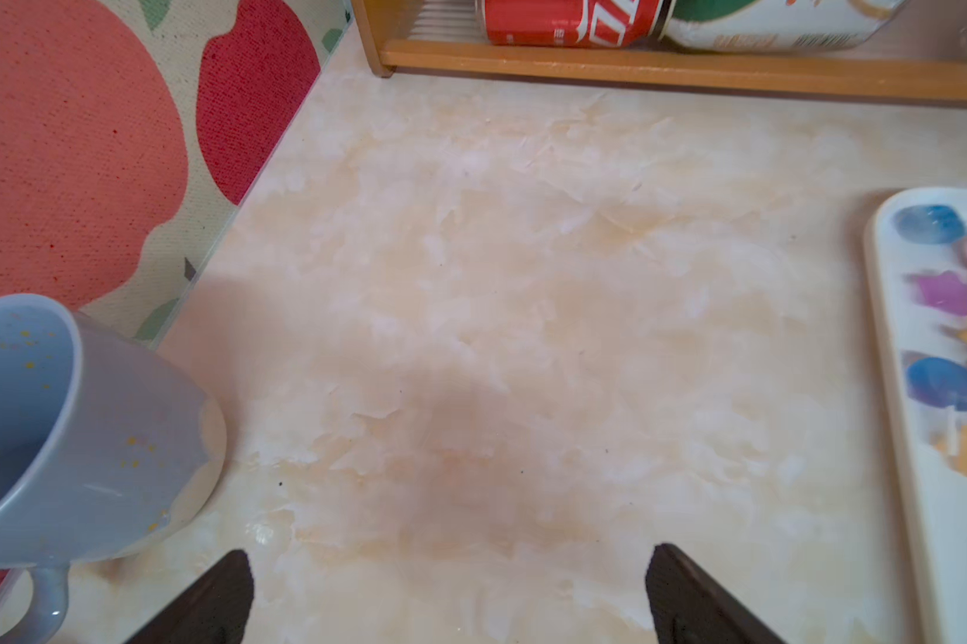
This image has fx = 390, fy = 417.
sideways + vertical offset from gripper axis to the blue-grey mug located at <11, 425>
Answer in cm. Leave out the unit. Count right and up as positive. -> (-19.6, -2.3)
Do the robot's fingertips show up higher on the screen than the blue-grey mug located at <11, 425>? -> no
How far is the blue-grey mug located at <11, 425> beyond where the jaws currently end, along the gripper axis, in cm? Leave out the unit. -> 8.1
